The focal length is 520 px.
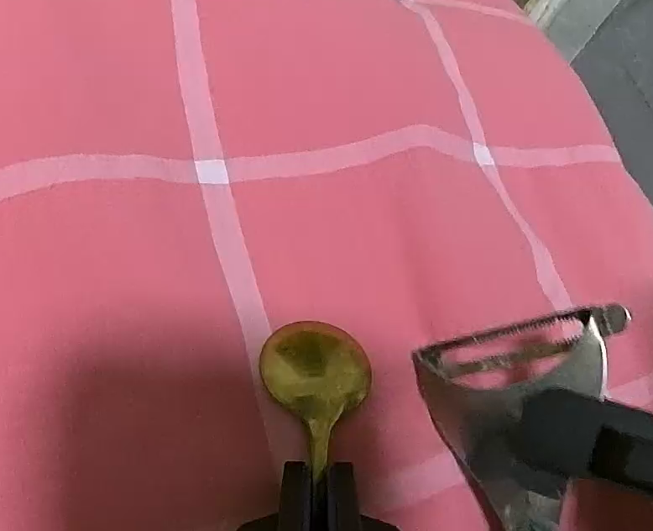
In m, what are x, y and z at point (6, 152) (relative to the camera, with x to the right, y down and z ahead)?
(-0.089, -0.035, 0.122)

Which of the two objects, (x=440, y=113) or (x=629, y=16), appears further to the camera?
(x=629, y=16)

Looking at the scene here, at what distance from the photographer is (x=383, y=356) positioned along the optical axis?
13.2cm

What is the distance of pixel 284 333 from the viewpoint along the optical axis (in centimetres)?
12.5

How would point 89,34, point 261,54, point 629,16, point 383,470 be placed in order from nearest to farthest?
1. point 383,470
2. point 89,34
3. point 261,54
4. point 629,16

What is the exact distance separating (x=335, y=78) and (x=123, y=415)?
0.430ft

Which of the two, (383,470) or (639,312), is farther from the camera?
(639,312)

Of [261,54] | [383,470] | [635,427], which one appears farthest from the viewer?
[261,54]

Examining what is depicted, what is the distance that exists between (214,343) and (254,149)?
62 millimetres

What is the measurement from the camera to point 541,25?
0.67 meters

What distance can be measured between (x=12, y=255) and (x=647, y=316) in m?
0.21

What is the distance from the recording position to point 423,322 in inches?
5.51

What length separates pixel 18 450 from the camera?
95mm

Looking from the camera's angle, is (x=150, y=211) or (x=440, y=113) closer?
(x=150, y=211)

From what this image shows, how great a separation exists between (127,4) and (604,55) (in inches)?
29.32

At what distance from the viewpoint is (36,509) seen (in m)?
0.09

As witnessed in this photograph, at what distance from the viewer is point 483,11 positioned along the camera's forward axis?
0.788 feet

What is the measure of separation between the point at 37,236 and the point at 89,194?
0.72 inches

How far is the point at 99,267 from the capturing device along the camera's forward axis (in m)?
0.12

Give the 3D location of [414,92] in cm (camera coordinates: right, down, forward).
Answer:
(3.3, -6.5, 18.4)

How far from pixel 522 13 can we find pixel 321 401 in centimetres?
26.1

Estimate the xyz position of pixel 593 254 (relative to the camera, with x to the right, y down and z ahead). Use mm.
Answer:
(101, -7, 176)

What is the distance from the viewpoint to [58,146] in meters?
0.13
